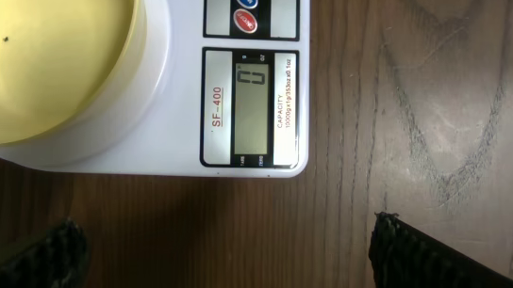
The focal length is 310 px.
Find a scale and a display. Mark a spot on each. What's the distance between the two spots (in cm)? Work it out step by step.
Scale: pixel (206, 117), depth ≈ 17.4 cm
Display: pixel (251, 72), depth ≈ 17.6 cm
Offset in the image plane ≈ 3.6 cm
Depth offset = 17.6 - 17.4 = 0.2 cm
Total distance = √(offset in the image plane² + depth offset²) = √(3.6² + 0.2²) = 3.6 cm
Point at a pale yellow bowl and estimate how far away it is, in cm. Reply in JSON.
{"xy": [31, 19], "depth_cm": 16.0}
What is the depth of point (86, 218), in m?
0.196
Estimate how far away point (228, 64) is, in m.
0.176
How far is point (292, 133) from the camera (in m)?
0.174
